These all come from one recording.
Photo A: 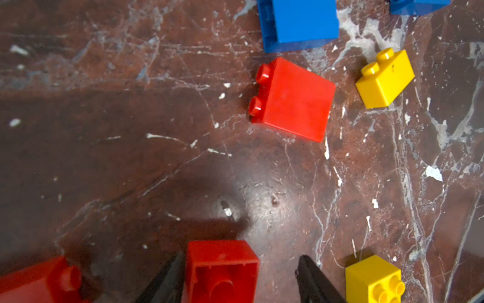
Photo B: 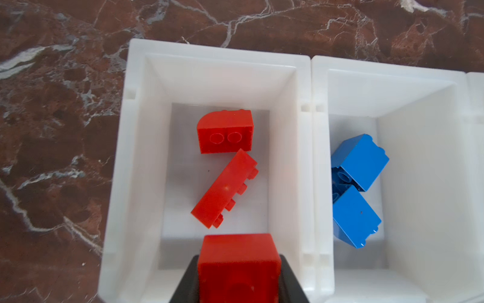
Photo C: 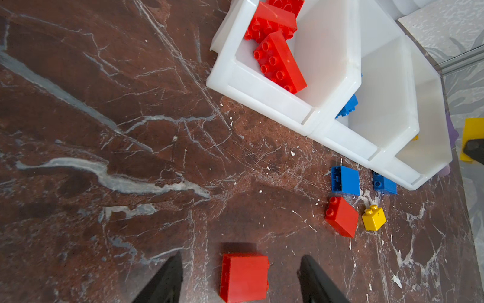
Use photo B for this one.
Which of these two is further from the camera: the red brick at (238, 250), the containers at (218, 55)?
The containers
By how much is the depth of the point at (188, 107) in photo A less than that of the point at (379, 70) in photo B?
4.3 cm
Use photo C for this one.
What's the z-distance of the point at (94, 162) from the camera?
14.4 cm
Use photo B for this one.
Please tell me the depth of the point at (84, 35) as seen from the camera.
20.7 cm
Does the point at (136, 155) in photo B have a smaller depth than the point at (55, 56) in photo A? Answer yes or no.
No
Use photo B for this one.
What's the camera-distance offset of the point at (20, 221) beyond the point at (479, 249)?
4.2 cm
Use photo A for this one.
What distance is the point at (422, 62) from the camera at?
16.1 cm
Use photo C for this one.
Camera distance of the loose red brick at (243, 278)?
17.0 cm
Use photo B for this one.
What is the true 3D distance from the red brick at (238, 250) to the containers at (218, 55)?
11.1 cm
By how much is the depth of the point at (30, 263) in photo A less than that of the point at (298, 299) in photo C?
12.7 cm
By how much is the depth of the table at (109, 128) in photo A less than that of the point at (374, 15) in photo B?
15.9 cm
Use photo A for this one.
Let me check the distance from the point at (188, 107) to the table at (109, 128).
3.6 cm
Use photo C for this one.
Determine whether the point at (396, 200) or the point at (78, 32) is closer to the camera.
The point at (78, 32)
